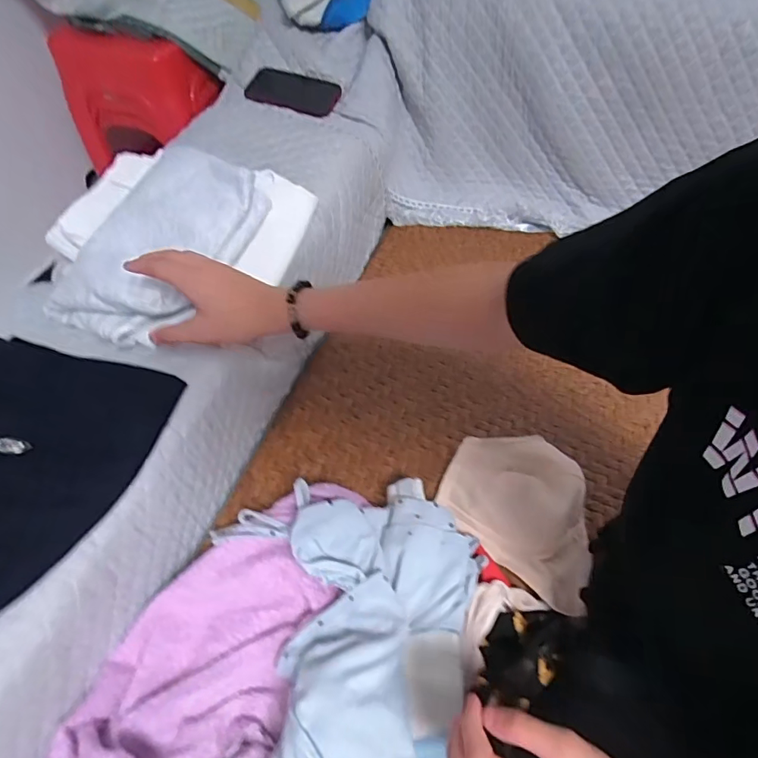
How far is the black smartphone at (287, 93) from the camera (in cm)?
82.5
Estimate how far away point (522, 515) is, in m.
0.576
